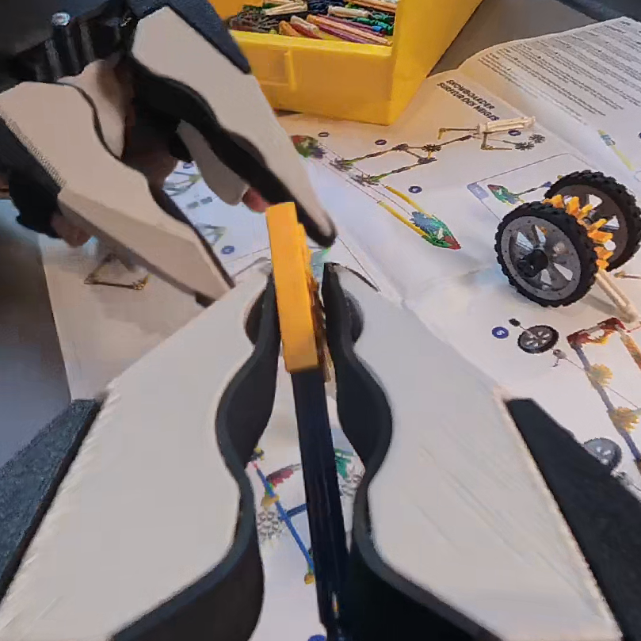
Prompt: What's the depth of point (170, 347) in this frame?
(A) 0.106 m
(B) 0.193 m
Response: A

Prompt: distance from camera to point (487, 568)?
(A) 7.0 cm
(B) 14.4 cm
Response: A

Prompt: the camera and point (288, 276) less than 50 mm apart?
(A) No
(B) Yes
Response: A

